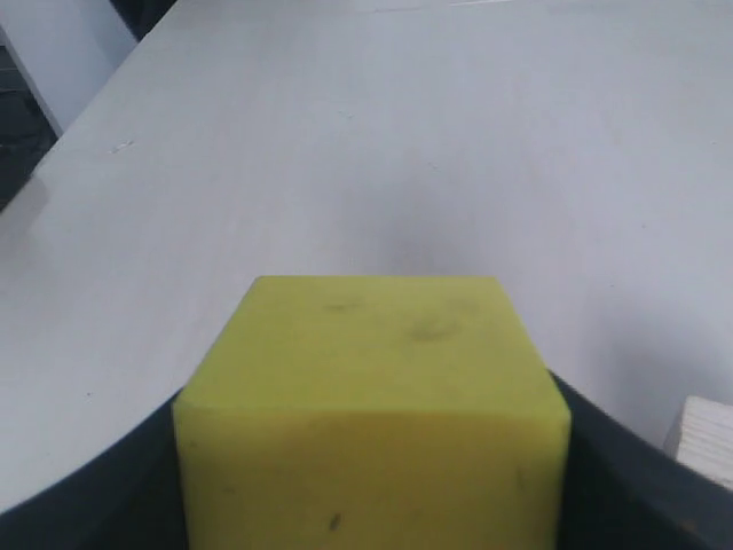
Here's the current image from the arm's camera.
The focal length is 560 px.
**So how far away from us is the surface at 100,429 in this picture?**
28.6 cm

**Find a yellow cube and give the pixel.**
372,401

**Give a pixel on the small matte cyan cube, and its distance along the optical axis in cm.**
no small matte cyan cube in this image

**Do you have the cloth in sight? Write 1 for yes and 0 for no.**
0

